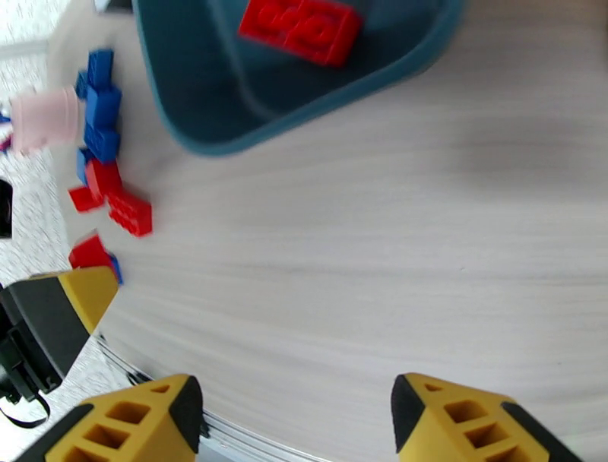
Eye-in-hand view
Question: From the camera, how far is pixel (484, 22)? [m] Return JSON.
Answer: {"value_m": 0.109}

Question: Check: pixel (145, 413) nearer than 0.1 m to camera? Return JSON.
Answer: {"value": true}

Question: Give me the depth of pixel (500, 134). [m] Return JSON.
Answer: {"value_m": 0.127}

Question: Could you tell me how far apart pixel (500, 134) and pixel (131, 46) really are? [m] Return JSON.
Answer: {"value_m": 0.330}

